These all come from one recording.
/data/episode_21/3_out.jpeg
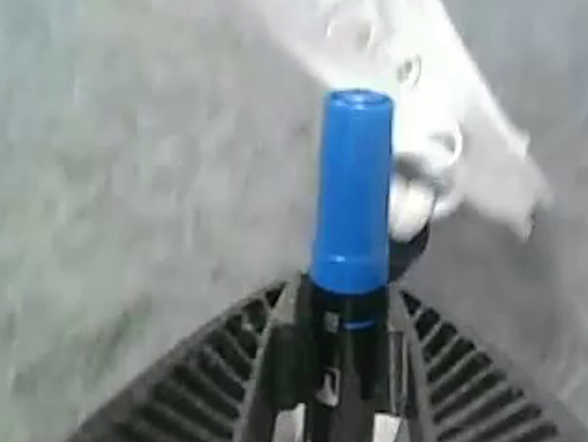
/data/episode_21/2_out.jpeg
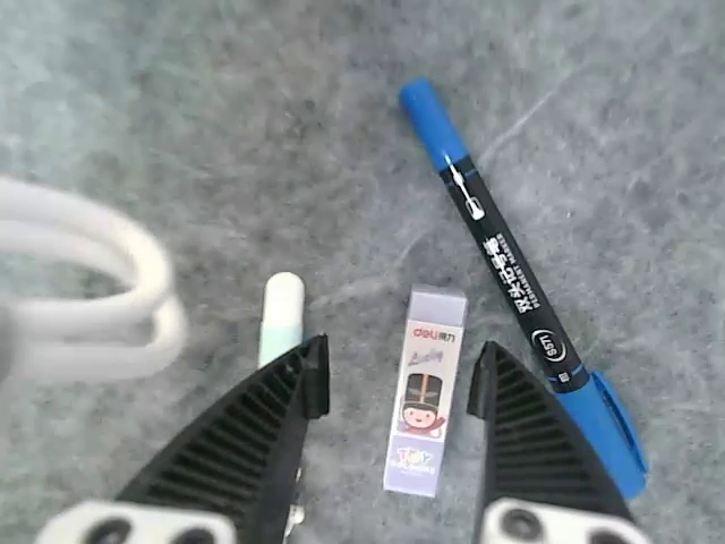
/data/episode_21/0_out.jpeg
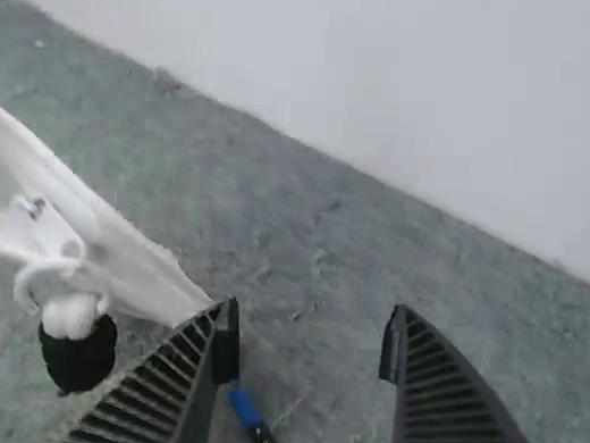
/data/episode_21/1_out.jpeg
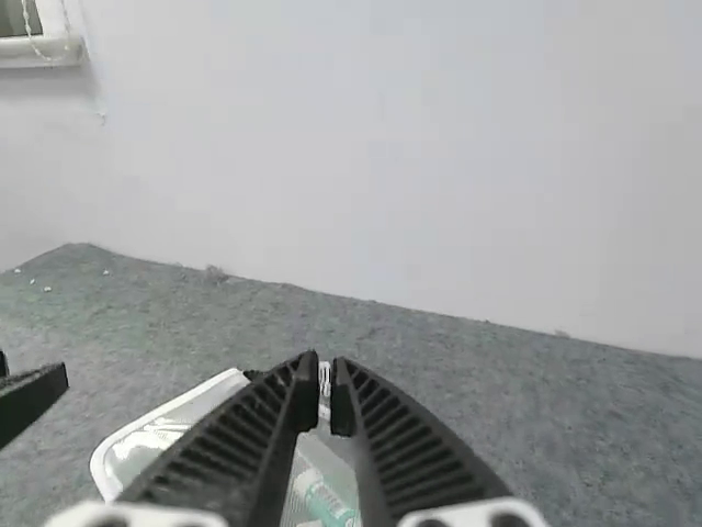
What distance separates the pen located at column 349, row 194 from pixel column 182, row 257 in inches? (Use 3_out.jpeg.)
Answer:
8.4
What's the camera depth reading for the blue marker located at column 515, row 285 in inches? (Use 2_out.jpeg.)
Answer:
5.8
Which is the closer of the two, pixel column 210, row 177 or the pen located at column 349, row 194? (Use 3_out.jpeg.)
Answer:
pen located at column 349, row 194
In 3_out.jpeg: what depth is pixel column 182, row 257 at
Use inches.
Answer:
12.9
